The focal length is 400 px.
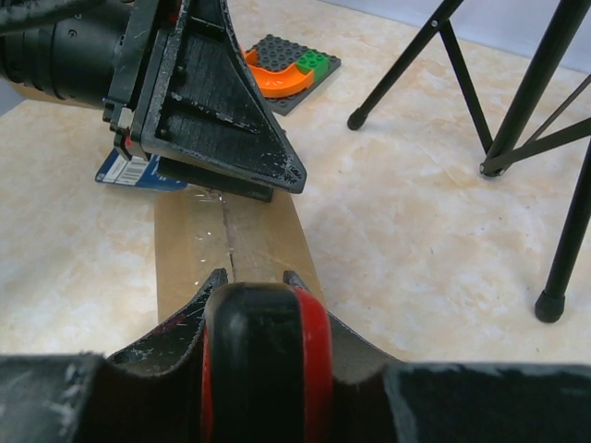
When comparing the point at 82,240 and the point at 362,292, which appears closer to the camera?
the point at 362,292

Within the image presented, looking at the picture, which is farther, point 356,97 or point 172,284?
point 356,97

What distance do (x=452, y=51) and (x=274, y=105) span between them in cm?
21.8

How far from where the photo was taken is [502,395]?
1.53 inches

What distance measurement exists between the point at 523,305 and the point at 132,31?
1.156ft

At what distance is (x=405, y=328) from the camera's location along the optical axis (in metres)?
0.339

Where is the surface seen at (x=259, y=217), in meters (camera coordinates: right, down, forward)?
(-0.024, -0.003, 0.262)

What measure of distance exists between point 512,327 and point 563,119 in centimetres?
27.6

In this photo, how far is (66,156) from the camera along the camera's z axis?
0.482 meters

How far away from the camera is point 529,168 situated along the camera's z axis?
0.433 meters

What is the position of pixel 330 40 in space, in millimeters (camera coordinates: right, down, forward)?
(50, -268, 595)

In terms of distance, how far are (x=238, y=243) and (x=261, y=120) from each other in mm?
85

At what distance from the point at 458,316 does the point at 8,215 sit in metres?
0.479

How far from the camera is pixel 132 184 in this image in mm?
414

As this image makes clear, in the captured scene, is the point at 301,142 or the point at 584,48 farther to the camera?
the point at 584,48

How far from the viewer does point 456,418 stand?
0.125ft

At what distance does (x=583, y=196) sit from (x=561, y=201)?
0.470ft

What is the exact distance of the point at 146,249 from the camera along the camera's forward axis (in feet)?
1.296

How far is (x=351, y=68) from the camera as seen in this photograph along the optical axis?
55.2 cm

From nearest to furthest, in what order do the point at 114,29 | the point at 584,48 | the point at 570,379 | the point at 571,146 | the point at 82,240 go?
the point at 570,379, the point at 114,29, the point at 82,240, the point at 571,146, the point at 584,48

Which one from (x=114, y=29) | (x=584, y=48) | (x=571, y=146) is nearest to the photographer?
(x=114, y=29)

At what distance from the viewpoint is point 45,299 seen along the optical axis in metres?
0.368

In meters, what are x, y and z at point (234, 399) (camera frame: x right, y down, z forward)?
(-0.011, 0.031, 0.070)
